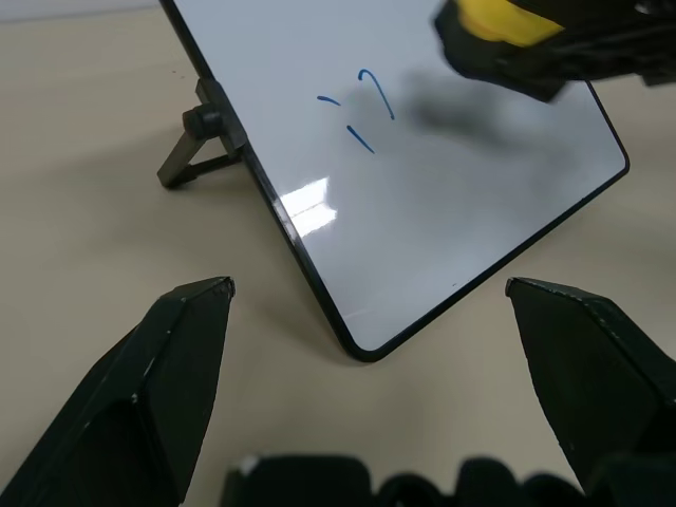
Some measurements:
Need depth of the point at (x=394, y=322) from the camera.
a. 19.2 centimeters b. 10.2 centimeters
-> a
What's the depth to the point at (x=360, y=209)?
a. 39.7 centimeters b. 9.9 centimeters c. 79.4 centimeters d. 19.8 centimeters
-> d
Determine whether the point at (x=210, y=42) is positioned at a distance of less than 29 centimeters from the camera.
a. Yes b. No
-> a
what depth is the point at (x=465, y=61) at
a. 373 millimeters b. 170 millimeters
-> b
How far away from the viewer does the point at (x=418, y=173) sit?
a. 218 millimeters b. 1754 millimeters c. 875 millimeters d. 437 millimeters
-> a
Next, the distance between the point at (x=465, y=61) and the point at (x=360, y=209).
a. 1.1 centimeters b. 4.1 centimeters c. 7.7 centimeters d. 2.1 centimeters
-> c
